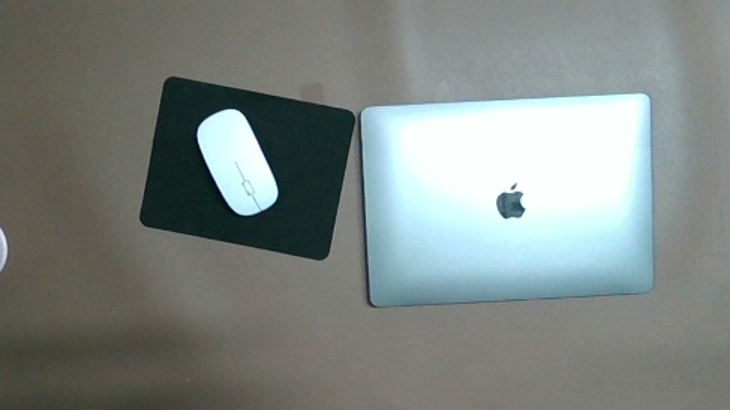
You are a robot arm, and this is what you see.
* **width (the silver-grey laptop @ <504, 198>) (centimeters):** 20.9
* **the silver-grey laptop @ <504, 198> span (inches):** 11.9
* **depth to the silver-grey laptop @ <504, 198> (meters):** 0.610
